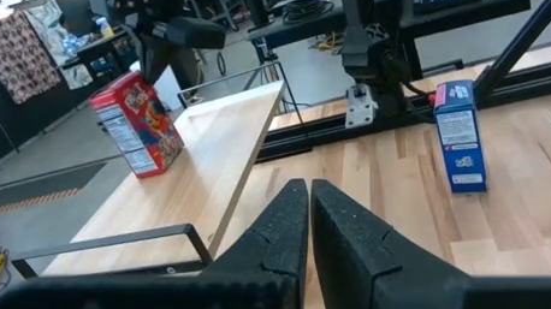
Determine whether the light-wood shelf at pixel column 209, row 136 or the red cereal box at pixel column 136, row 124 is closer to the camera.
the red cereal box
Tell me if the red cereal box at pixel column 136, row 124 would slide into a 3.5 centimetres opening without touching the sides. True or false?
false
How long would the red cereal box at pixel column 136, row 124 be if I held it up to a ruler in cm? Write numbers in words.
thirteen centimetres
